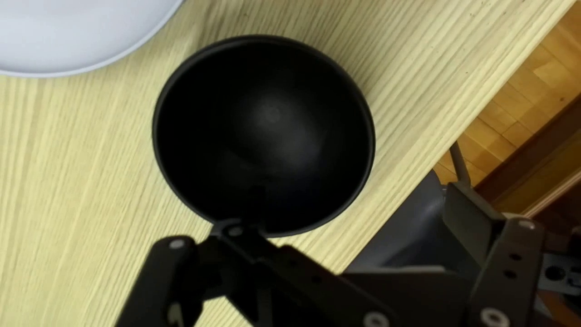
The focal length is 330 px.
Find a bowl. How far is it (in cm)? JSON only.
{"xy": [265, 134], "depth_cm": 22.9}
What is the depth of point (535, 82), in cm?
93.9
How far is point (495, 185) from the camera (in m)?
1.035
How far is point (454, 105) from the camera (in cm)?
23.0
